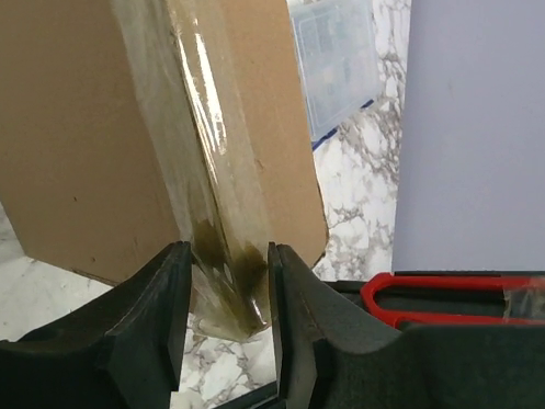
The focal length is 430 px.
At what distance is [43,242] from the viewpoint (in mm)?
232

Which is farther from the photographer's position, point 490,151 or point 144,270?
point 490,151

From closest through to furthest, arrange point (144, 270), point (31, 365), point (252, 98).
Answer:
point (31, 365) < point (144, 270) < point (252, 98)

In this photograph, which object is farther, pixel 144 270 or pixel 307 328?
pixel 144 270

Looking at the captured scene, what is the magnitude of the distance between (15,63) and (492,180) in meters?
0.757

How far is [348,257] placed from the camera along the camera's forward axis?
654mm

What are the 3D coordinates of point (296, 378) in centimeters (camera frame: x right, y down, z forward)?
(0.5, 3.5, 8.8)

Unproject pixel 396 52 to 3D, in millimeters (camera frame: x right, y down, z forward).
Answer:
(221, -272, 773)

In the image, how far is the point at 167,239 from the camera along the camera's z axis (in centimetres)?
15.8

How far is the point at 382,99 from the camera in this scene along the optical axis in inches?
28.78

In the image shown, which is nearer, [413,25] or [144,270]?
[144,270]

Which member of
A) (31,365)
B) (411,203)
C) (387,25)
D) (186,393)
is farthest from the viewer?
(411,203)

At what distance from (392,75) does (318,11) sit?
0.347 m

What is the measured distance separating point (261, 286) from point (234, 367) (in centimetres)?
31.9

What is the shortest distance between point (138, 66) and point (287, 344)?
0.092 meters

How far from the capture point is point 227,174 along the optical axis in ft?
0.457

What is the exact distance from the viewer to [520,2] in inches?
29.45

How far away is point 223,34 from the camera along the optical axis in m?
0.136

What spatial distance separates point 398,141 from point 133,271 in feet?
2.310

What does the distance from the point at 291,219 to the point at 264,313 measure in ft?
0.134

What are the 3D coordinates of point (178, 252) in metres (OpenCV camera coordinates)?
(-0.029, 0.015, 0.130)

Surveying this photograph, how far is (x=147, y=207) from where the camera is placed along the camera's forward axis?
0.515 feet

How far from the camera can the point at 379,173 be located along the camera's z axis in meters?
0.741
